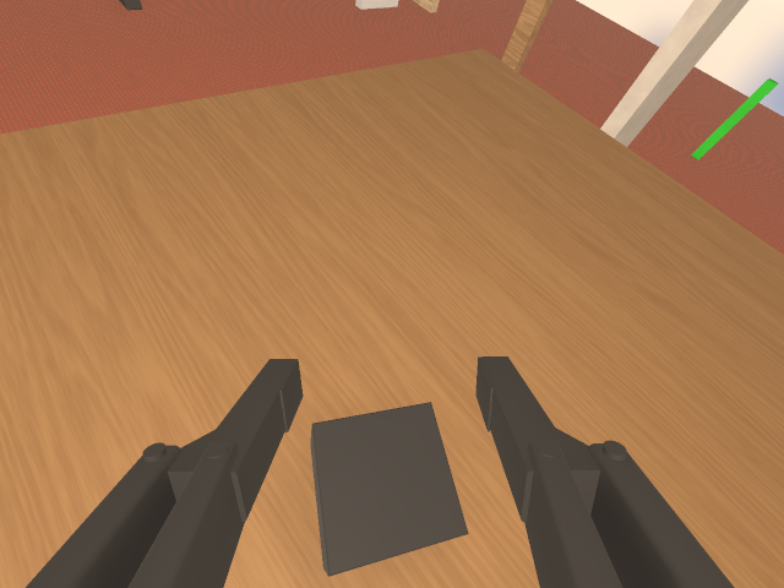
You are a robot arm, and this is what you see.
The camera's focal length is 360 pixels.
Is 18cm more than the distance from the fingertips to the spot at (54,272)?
no
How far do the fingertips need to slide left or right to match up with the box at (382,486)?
Centering the tool tip on the box at (382,486) calls for a sideways translation of 0.5cm left.
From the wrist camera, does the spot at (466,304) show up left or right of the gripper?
For alignment with the spot at (466,304), the direction of travel is right.
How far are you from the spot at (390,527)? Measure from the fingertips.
Distance from the fingertips to the spot at (390,527): 13.2cm.
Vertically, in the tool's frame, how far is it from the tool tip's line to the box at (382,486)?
For the arm to point straight at the box at (382,486), its up/down shift in the gripper's own frame is 11.3cm down.
